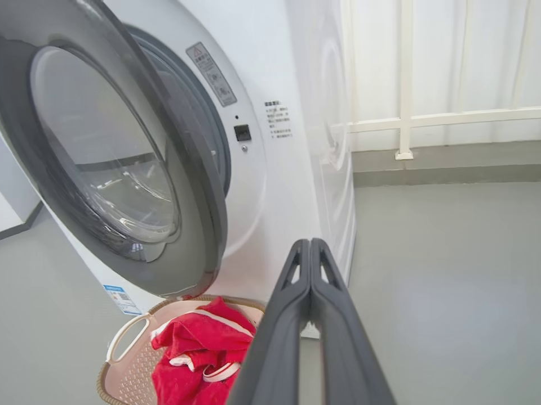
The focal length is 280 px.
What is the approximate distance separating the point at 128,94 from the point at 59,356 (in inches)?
31.84

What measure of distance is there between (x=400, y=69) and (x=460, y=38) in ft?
0.77

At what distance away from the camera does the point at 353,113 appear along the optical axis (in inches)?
49.46

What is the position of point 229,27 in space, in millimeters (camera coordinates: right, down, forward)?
(-47, -200, 338)

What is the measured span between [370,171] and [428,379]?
0.87 meters

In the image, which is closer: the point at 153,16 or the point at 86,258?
the point at 153,16

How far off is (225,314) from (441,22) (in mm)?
1262

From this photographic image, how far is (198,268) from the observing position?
0.39m

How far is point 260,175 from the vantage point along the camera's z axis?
1.421 ft

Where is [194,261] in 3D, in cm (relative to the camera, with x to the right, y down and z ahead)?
(-10.4, 8.1, 38.5)

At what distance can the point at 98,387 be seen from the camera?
18.18 inches

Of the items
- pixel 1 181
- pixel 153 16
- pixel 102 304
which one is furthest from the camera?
pixel 1 181

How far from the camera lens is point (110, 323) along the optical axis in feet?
2.67

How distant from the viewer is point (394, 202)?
1.05m

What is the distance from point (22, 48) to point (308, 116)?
404 mm

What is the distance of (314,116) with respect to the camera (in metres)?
0.41

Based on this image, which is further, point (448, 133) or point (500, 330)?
point (448, 133)

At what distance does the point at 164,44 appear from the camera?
0.40m

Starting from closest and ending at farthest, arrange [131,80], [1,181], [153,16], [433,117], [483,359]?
[131,80], [153,16], [483,359], [433,117], [1,181]

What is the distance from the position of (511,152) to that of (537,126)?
20.5cm

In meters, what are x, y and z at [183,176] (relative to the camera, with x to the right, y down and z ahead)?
(-0.091, -0.027, 0.303)

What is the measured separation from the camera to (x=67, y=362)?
2.375 ft

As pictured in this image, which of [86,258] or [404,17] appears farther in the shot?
[404,17]
